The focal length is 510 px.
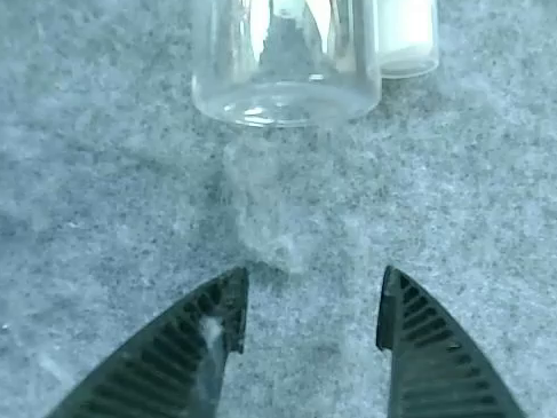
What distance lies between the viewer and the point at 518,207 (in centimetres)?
14.3

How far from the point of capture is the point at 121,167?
0.419ft

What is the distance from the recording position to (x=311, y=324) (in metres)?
0.133

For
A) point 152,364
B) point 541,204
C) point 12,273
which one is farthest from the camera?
point 541,204

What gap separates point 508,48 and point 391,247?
6.7cm

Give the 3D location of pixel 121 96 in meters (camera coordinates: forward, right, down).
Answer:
(0.128, -0.039, -0.028)

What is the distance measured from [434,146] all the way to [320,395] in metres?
0.072

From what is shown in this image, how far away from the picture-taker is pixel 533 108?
0.144 meters

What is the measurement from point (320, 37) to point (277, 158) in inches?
1.50

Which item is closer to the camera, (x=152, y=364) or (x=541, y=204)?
(x=152, y=364)

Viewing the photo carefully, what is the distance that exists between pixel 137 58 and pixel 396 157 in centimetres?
7.2

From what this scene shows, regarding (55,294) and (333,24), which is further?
(55,294)

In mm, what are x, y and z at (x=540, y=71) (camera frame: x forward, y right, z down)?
(145, 75, -39)

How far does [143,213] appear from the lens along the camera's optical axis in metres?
0.128

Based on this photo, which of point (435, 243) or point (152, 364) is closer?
point (152, 364)

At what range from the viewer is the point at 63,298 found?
12.5cm

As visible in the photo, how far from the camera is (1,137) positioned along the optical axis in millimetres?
124

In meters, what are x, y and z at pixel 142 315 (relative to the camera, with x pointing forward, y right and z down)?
(0.128, -0.033, 0.026)

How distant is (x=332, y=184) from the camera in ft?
0.444

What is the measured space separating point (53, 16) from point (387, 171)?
93mm

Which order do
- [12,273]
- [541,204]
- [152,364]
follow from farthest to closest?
[541,204], [12,273], [152,364]

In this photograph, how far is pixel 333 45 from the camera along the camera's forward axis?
0.105m
